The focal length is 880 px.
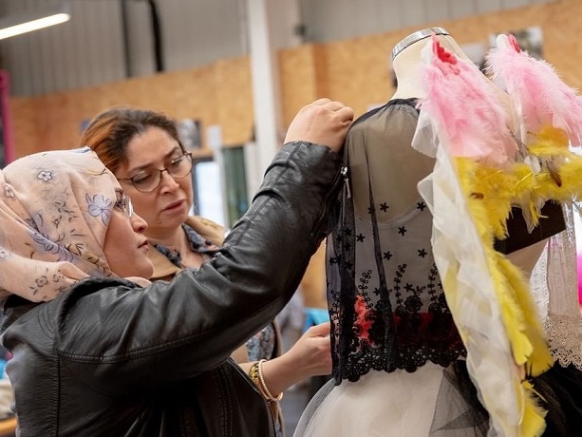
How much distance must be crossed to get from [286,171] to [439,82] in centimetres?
26

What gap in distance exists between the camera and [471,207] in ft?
3.96

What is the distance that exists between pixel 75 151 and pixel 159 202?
564 millimetres

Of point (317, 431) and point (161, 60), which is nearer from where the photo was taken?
point (317, 431)

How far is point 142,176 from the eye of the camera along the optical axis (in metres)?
2.03

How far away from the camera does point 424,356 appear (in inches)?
55.2

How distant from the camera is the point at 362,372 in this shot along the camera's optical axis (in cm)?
145

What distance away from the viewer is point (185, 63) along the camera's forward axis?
851 cm

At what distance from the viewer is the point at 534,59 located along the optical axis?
1507 mm

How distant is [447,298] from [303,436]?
1.46 feet

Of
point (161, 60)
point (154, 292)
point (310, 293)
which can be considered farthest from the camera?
point (161, 60)

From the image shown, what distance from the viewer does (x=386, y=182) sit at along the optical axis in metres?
1.39

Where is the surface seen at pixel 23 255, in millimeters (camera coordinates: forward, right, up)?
(1305, -396, -54)

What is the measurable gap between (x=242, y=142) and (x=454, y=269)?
645 cm

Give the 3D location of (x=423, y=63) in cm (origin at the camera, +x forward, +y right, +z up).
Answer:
(133, 20, 23)

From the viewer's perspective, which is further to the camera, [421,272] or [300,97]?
[300,97]

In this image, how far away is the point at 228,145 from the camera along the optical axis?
25.1 feet

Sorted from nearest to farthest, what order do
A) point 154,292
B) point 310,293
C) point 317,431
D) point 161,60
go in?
point 154,292 < point 317,431 < point 310,293 < point 161,60

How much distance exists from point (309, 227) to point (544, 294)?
0.54 meters

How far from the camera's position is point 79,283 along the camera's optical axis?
4.18ft

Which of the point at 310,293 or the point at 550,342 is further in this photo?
the point at 310,293

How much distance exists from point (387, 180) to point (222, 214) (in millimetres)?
6358

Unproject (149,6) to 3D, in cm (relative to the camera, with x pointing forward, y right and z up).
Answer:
(865, -139, 208)
